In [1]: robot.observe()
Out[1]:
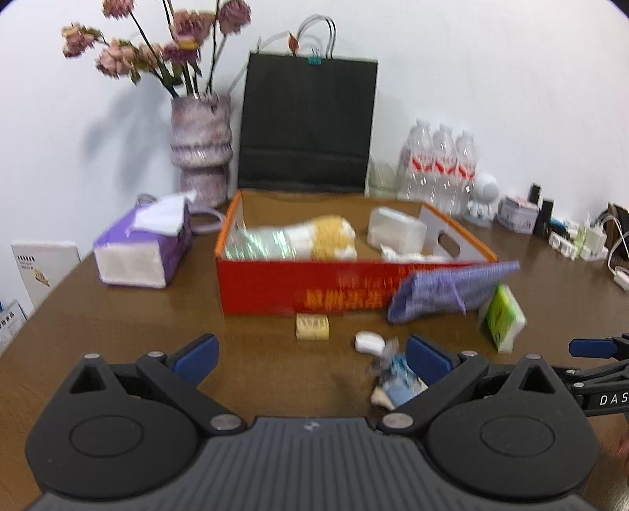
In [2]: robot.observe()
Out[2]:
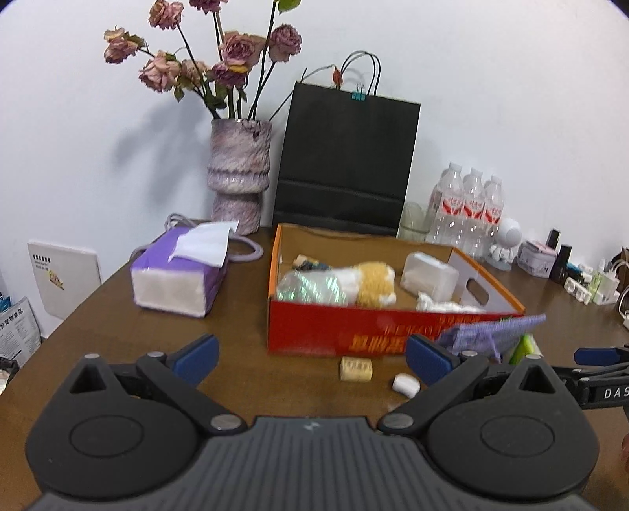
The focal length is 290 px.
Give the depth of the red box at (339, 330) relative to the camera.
The red box at (339, 330) sits 287mm from the camera.
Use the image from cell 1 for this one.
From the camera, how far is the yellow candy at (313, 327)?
The scene depth at the yellow candy at (313, 327) is 280mm.
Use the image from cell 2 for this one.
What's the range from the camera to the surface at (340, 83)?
The range from the camera to the surface at (340, 83) is 511mm.
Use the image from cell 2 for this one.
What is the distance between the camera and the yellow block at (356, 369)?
From where the picture was taken, the yellow block at (356, 369) is about 281mm away.
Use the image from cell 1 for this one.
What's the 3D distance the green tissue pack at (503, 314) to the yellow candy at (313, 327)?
The real-world distance between the green tissue pack at (503, 314) and the yellow candy at (313, 327) is approximately 209mm.
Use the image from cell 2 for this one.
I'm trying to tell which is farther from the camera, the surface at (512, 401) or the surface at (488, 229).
Between the surface at (512, 401) and the surface at (488, 229), the one lying at greater depth is the surface at (488, 229).
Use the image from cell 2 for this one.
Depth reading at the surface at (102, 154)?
Seen from the camera, the surface at (102, 154) lies at a depth of 616mm.
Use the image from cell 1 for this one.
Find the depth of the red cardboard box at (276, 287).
The distance from the camera to the red cardboard box at (276, 287) is 282mm.
